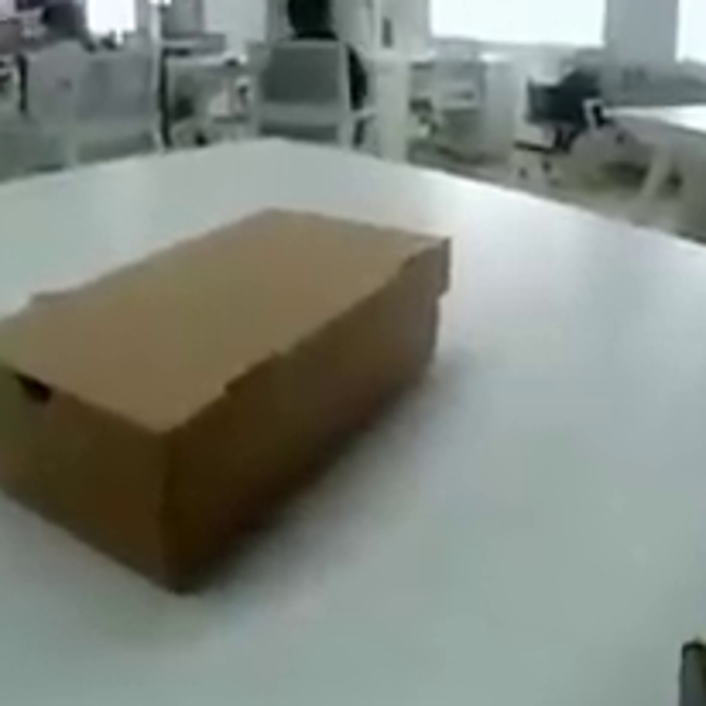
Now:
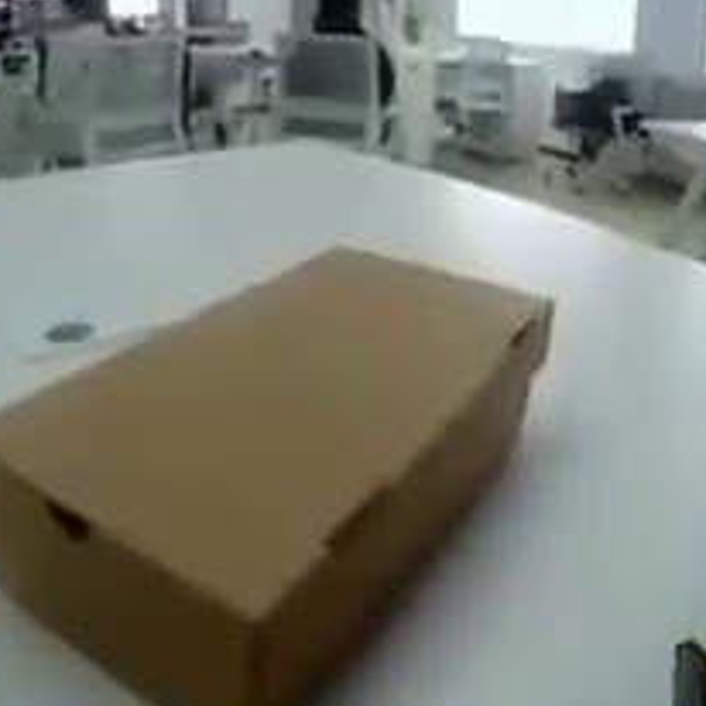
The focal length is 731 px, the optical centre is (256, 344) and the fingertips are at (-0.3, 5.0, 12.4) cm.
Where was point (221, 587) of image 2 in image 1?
[141, 416]
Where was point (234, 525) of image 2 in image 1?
[159, 380]
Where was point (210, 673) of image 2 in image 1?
[139, 501]
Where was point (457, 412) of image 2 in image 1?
[349, 311]
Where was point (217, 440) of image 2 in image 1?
[153, 332]
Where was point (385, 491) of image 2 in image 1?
[277, 358]
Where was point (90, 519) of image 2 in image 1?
[50, 385]
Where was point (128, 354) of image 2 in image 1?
[89, 285]
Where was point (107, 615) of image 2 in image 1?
[64, 474]
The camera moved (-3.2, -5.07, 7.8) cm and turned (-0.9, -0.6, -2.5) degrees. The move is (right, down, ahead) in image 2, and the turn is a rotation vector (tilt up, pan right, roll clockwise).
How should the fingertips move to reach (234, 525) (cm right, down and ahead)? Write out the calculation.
Match in image 1: (159, 380)
Lens distortion: small
Without the rotation = (159, 380) rotated by (0.9, 0.6, 2.5) degrees = (166, 364)
Disparity in y = 364 - 525 = -161 px
Pixels from centre = 364 - 344 = 20 px
Depth = (focal length · move down - pixels from centre · move ahead) / disparity = (731 · (-5.07) - 20 · 7.8) / (-161) = (-3706.17 - 156) / (-161) = -3862.17 / (-161) = 24.0 cm
Right of the camera ≈ -0.7 cm
Down from the camera ≈ 6.1 cm
Offset = (right, down, depth) - fingertips = (-0.7, 6.1, 24.0) - (-0.3, 5.0, 12.4) = (-0.4, 1.1, 11.6) cm
Between the fingers? no
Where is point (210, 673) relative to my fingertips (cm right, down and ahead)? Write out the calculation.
Match in image 1: (139, 501)
Lens distortion: too large to triangulate
Depth ≈ 22.4 cm
Right of the camera ≈ -1.5 cm
Down from the camera ≈ 10.9 cm
Offset = (right, down, depth) - fingertips = (-1.5, 10.9, 22.4) - (-0.3, 5.0, 12.4) = (-1.2, 5.9, 10.0) cm
Between the fingers? no
